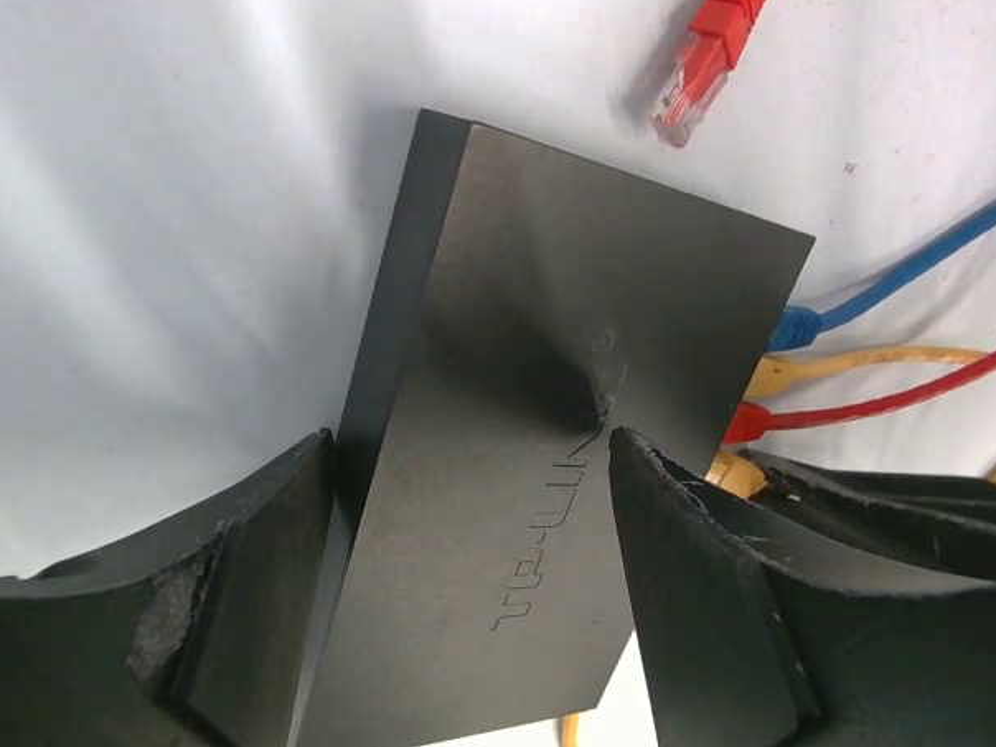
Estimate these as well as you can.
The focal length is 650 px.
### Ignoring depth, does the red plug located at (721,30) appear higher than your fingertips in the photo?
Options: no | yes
yes

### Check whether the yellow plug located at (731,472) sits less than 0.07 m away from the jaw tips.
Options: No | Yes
No

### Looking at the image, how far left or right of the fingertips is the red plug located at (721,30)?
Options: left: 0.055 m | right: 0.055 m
right: 0.055 m

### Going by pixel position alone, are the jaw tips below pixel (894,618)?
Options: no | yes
no

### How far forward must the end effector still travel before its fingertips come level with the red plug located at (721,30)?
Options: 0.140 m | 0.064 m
0.064 m

